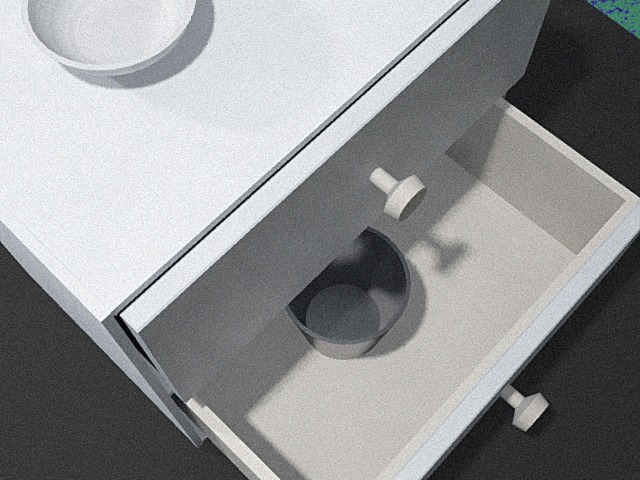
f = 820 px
camera to pixel (75, 180) distance pls
Answer in a sentence. The distance from the camera to pixel (75, 180) is 0.377 meters.
Check the photo: how much farther is pixel (419, 228) than pixel (616, 230)? Answer in a sentence. Subtracting the depth of pixel (616, 230) from that of pixel (419, 228) gives 0.145 meters.
In the actual world, the cup @ (354, 298) is how far from pixel (586, 272)? Answer in a sentence. Between the cup @ (354, 298) and pixel (586, 272), the distance is 0.191 meters.
Out of pixel (272, 33) and the cup @ (354, 298), which is closer in? Answer in a sentence. Of pixel (272, 33) and the cup @ (354, 298), the one in front from the camera's view is pixel (272, 33).
Which is nearer to the camera, would you say: pixel (586, 272) or pixel (70, 177)? Answer in a sentence. Of pixel (70, 177) and pixel (586, 272), the one nearer the lens is pixel (70, 177).
